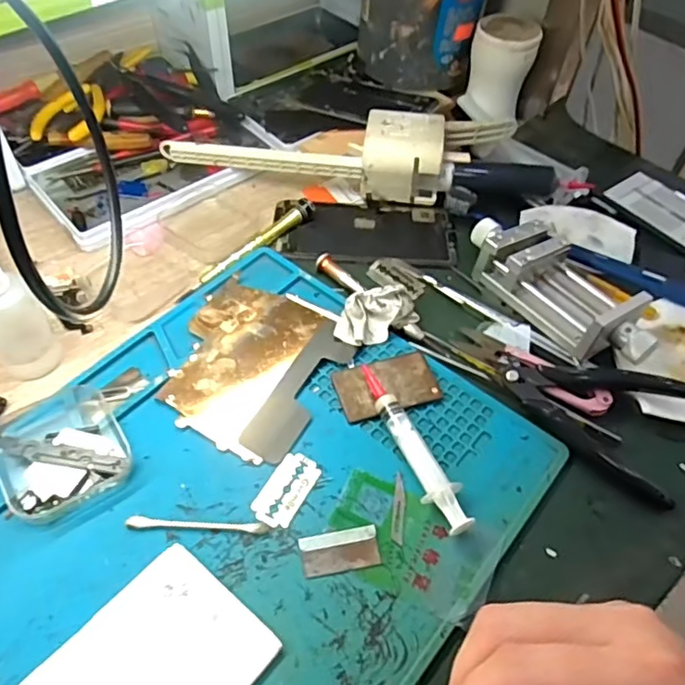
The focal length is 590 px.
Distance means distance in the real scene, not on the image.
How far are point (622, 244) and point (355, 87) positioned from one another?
11.56 inches

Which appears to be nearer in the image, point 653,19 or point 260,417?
point 260,417

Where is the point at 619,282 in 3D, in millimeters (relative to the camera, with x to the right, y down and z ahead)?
(190, -41, 413)

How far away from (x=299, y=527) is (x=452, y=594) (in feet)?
0.269

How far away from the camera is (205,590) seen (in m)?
0.282

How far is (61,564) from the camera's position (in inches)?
11.40

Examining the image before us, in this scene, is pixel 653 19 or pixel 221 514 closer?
pixel 221 514

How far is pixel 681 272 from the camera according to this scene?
0.433m

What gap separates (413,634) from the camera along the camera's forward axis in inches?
10.96

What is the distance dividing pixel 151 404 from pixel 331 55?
1.344 feet

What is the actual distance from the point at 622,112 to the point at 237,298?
1.173 ft

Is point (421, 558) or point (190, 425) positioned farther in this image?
point (190, 425)

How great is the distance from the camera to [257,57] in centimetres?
60.2

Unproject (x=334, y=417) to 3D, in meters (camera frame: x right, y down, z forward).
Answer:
(-0.005, 0.044, 0.350)

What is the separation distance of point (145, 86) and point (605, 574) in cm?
47.4

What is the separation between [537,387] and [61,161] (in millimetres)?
403

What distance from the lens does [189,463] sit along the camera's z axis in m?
0.327

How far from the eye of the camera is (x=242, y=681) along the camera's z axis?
10.29 inches

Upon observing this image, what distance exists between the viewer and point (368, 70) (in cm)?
55.6

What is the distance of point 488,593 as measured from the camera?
292 mm

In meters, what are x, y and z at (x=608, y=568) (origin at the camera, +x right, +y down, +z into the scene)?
(0.136, 0.116, 0.307)

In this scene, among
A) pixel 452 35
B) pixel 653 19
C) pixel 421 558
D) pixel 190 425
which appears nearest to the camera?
pixel 421 558

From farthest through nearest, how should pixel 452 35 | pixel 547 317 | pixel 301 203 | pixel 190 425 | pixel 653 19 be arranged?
pixel 653 19
pixel 452 35
pixel 301 203
pixel 547 317
pixel 190 425
